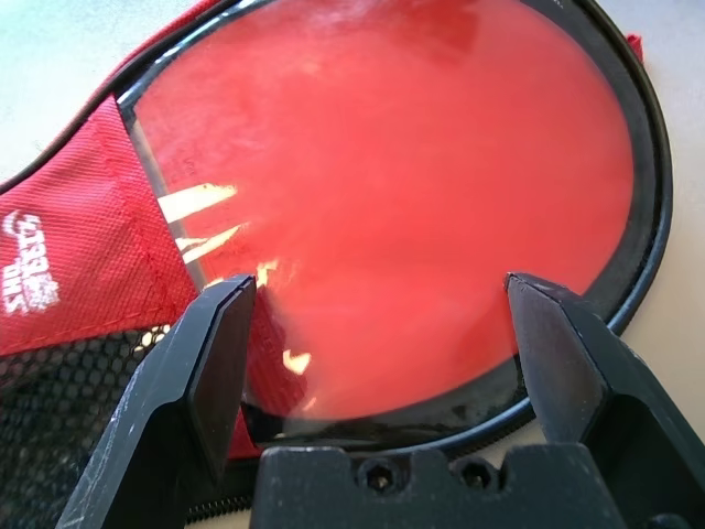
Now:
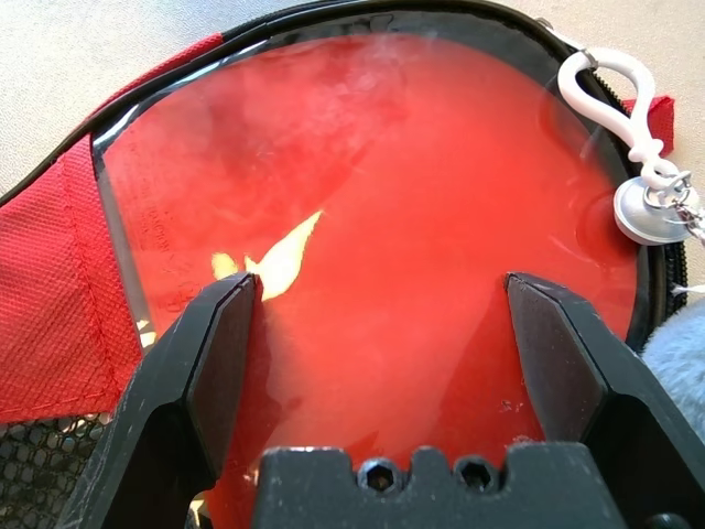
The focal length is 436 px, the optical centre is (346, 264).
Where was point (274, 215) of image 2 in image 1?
[293, 173]
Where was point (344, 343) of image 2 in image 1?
[361, 276]
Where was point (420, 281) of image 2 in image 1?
[428, 220]
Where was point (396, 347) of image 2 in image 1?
[409, 277]
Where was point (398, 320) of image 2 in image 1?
[410, 254]
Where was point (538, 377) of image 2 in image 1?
on the gripper
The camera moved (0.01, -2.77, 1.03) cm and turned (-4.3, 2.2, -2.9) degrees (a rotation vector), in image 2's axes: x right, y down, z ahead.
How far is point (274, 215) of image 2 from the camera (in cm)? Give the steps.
Match in image 1: (293, 173)
Lens distortion: small
Corrected for the turn = (293, 173) rotated by (4.3, -2.2, 2.9) degrees = (280, 135)
Parallax in y = 135 - 215 = -80 px
Pixels from centre = 135 - 264 = -129 px
Depth = (focal length * move down - pixels from centre * move ahead) / parallax = (436 * (-2.77) - (-129) * 1.03) / (-80) = (-1207.72 - (-132.87)) / (-80) = -1074.85 / (-80) = 13.4 cm
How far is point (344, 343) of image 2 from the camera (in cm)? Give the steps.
Match in image 1: (361, 276)
Lens distortion: small
Corrected for the turn = (361, 276) rotated by (4.3, -2.2, 2.9) degrees = (344, 244)
Parallax in y = 244 - 343 = -99 px
Pixels from centre = 244 - 264 = -20 px
Depth = (focal length * move down - pixels from centre * move ahead) / parallax = (436 * (-2.77) - (-20) * 1.03) / (-99) = (-1207.72 - (-20.6)) / (-99) = -1187.12 / (-99) = 12.0 cm
